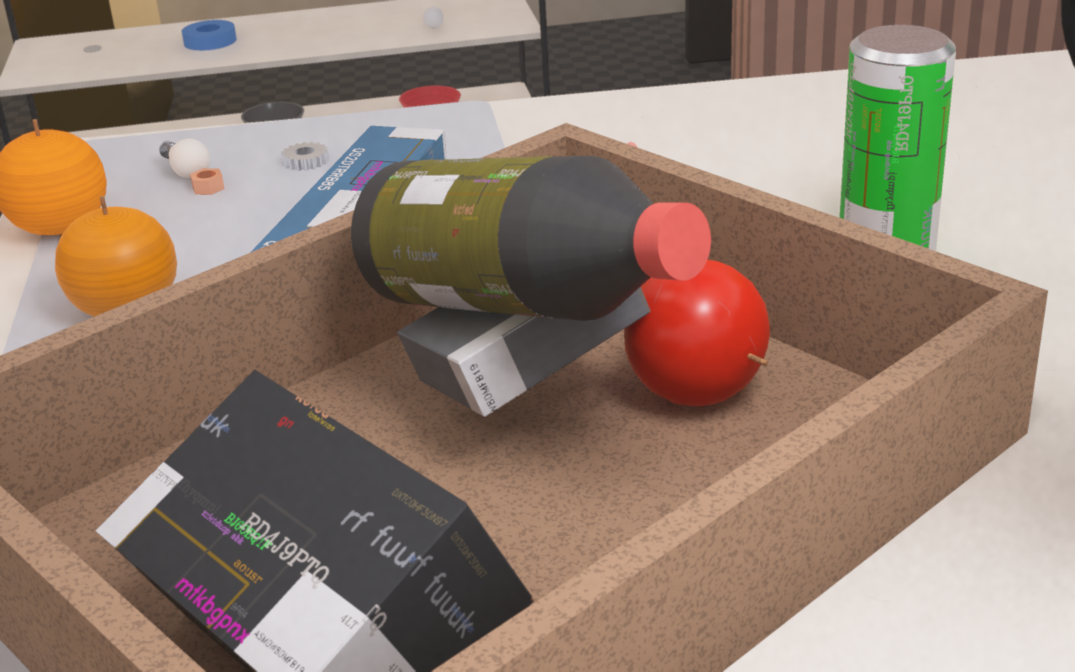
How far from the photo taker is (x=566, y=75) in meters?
3.031

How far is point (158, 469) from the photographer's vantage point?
1.795ft

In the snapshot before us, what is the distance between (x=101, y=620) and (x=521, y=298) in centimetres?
21.5

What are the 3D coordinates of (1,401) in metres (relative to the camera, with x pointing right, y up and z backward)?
(-0.229, -0.028, -0.620)

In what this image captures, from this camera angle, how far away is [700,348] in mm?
654

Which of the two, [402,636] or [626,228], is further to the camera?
[626,228]

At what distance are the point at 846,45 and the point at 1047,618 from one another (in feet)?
5.913

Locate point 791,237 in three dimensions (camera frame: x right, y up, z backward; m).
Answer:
(0.124, 0.048, -0.711)

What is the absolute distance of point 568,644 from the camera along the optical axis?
46.8 centimetres

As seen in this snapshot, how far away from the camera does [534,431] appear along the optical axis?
2.247ft

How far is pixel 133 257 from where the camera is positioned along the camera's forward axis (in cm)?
76.9

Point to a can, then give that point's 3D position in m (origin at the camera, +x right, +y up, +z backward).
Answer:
(897, 131), at (0.184, 0.104, -0.740)

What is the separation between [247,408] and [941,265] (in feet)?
1.038

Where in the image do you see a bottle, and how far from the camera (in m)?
(520, 235), 0.582 m

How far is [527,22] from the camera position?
1.966 meters

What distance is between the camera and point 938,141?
75.0 cm

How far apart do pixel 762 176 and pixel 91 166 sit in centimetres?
41.7

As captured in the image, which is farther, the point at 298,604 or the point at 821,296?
the point at 821,296

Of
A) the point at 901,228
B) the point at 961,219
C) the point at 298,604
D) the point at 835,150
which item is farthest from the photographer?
the point at 835,150
